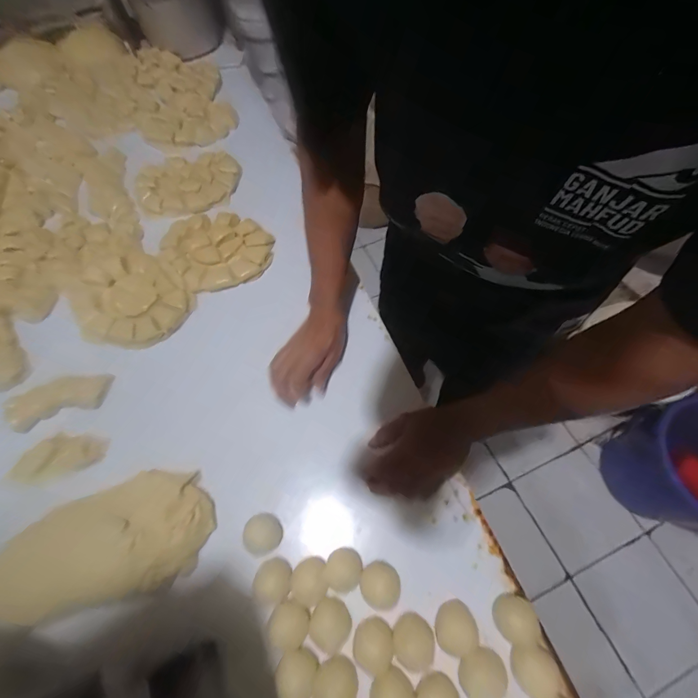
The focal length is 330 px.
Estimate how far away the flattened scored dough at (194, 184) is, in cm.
71.7
